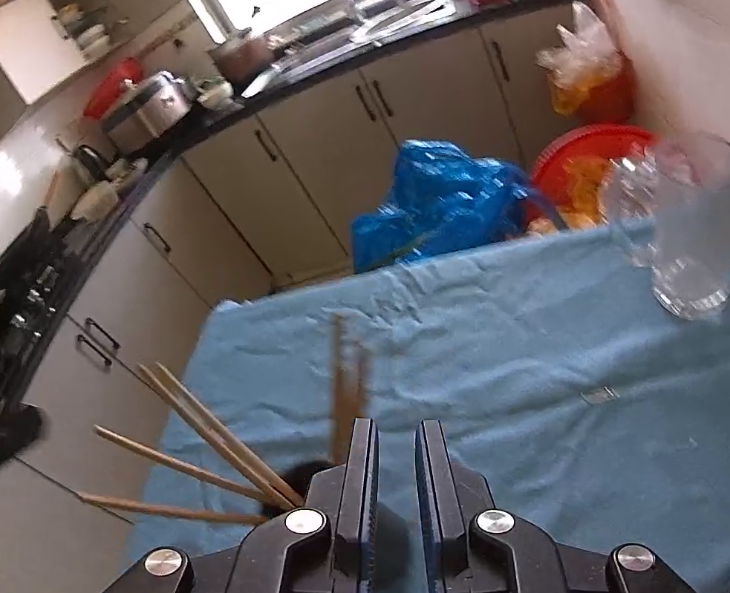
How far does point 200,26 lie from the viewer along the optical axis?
5.330ft

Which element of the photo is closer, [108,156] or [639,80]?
[639,80]

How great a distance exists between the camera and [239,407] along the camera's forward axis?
52.2 cm

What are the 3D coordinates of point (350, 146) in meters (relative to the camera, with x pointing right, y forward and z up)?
(-0.049, 1.430, 0.488)

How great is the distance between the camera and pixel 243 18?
5.559 ft

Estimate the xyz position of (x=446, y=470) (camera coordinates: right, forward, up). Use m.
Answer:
(0.018, 0.093, -0.038)

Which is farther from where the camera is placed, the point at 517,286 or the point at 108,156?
the point at 108,156

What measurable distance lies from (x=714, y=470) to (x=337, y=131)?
136.8cm

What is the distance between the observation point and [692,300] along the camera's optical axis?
13.32 inches

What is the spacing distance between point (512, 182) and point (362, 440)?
2.250 feet

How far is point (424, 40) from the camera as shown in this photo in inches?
44.80

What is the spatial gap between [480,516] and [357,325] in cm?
45.4

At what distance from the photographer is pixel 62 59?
1.266 m

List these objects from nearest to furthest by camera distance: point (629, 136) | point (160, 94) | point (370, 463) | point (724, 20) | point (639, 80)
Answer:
point (370, 463) < point (724, 20) < point (629, 136) < point (639, 80) < point (160, 94)

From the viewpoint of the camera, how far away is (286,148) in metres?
1.464

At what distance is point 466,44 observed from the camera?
1.124 m

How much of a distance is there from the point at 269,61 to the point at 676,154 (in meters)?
1.696

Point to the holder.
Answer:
[299,480]
